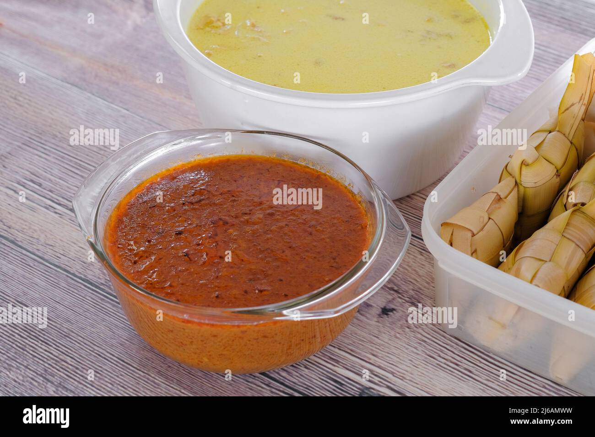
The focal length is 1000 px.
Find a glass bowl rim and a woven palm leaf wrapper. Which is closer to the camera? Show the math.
Glass bowl rim: at (270, 307), depth ≈ 59.5 cm
Woven palm leaf wrapper: at (485, 225), depth ≈ 66.0 cm
Comparison: 59.5 < 66.0
Closer to the camera: glass bowl rim
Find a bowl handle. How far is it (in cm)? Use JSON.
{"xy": [116, 167], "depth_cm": 70.5}
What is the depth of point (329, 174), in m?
0.71
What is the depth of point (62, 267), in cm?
73.5
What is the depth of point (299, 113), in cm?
70.0
